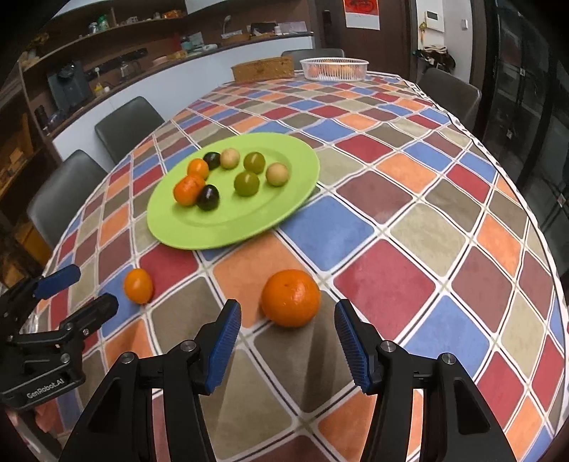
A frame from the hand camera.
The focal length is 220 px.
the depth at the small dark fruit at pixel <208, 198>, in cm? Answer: It's about 21.7 centimeters away.
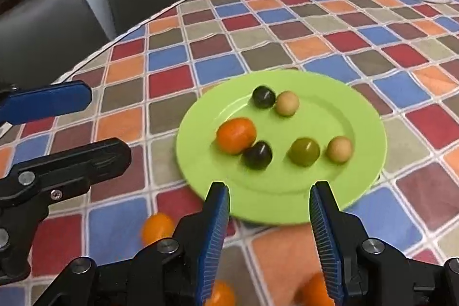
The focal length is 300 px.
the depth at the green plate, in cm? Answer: It's about 25.9 centimeters away.
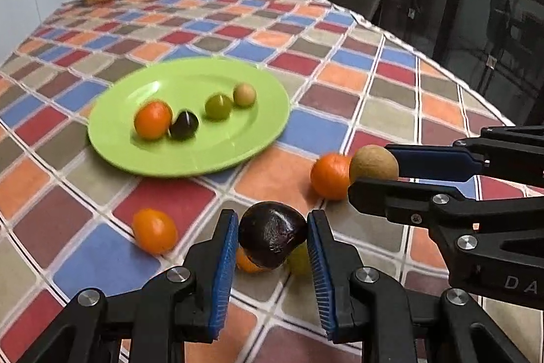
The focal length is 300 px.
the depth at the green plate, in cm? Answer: It's about 37.2 centimeters away.
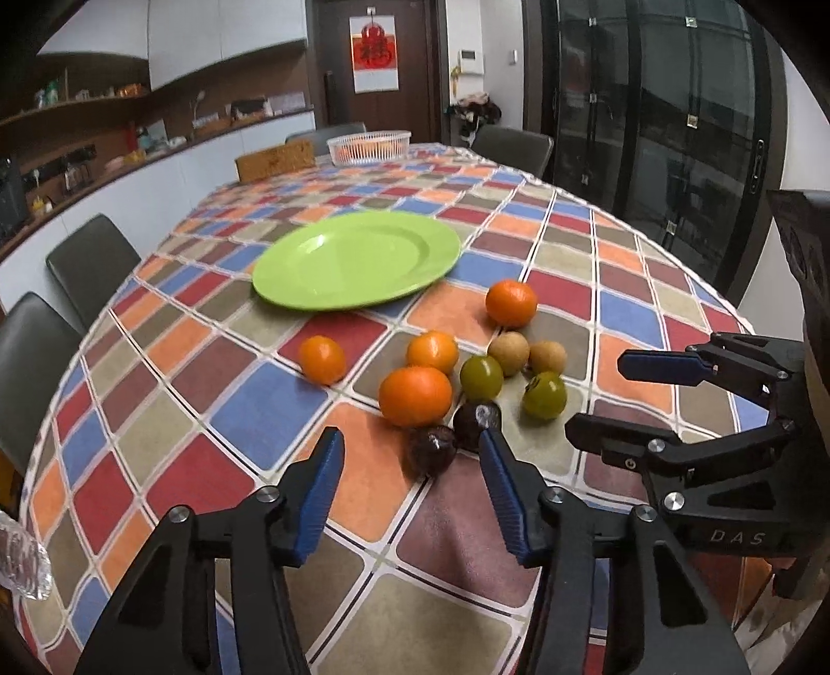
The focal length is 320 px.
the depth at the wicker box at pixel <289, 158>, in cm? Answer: It's about 80.5 centimeters away.
